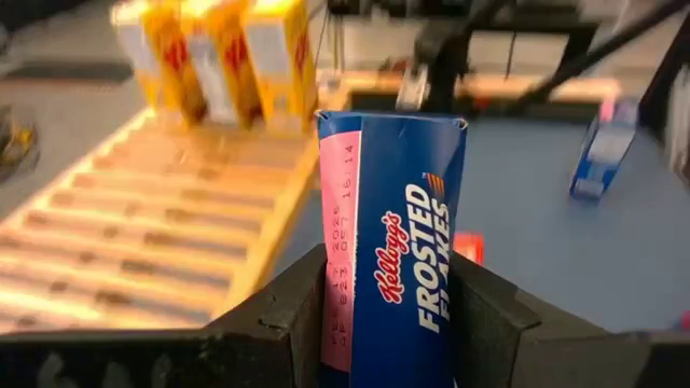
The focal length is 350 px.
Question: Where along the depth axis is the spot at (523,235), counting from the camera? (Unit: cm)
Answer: About 46.5 centimetres.

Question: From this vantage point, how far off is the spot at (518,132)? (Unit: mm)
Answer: It's about 637 millimetres away.

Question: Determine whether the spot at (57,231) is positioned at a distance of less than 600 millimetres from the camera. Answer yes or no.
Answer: yes

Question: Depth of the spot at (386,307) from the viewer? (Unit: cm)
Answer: About 7.8 centimetres from the camera.

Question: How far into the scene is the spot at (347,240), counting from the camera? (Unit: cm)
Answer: Depth: 8.2 centimetres.

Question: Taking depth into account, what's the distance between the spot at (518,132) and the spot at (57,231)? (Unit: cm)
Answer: Looks like 67.2 centimetres.

